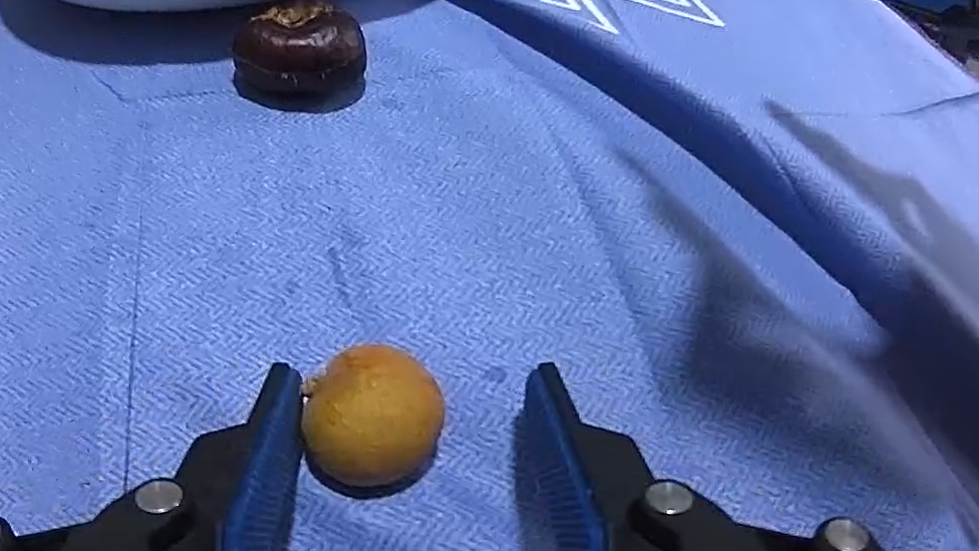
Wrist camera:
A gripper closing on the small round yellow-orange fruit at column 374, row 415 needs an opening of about 2.8 cm.
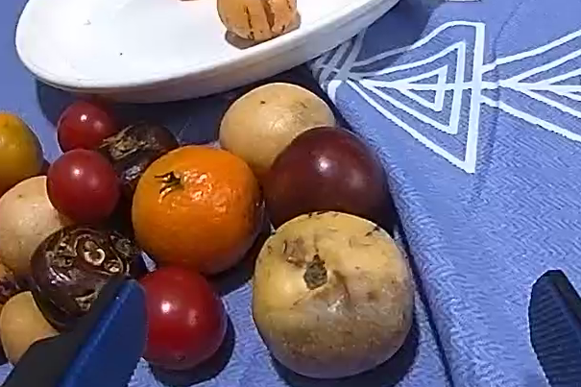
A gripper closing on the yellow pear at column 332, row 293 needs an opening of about 4.3 cm.
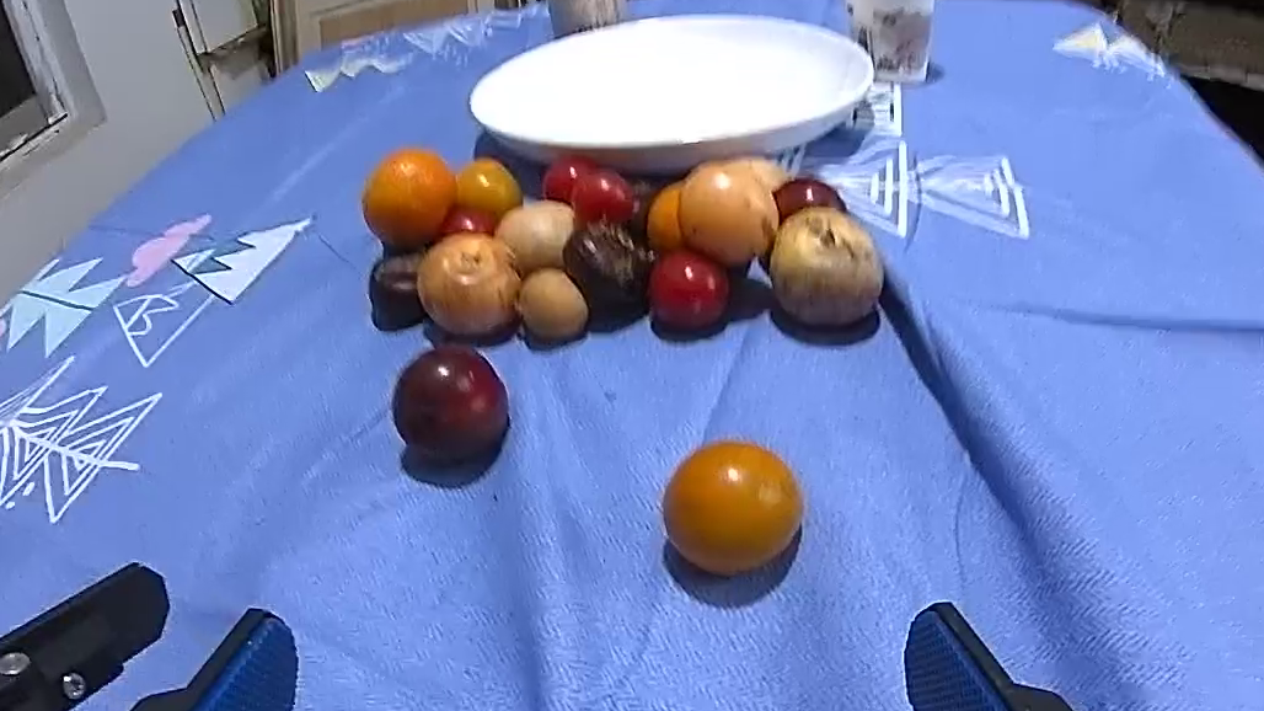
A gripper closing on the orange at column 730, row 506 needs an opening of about 4.0 cm.
